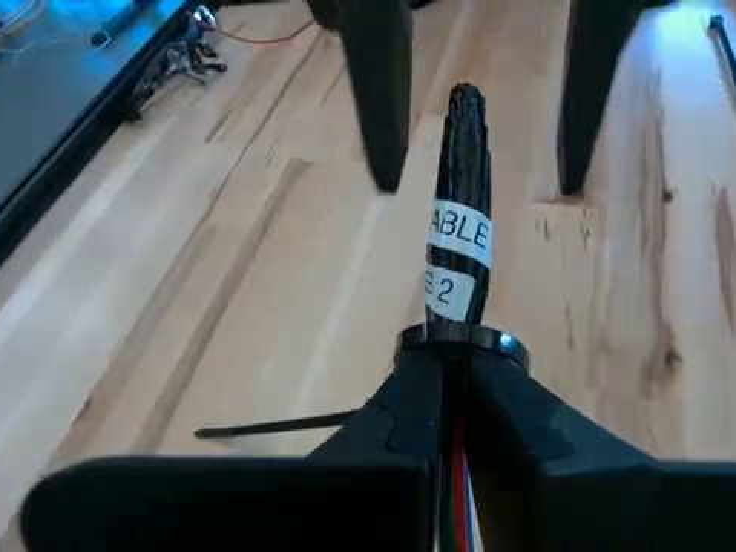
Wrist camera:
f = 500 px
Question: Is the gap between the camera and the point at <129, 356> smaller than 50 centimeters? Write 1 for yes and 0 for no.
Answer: 1

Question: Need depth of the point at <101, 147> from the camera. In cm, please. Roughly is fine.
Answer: Roughly 45 centimeters.

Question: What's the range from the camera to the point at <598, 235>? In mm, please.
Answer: Roughly 278 millimeters.

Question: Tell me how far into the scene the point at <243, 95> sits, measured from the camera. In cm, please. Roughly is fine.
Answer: Depth: 45 centimeters.

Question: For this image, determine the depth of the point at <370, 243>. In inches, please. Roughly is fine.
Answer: About 12 inches from the camera.

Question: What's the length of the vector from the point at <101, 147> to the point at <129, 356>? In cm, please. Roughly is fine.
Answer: Around 23 centimeters.

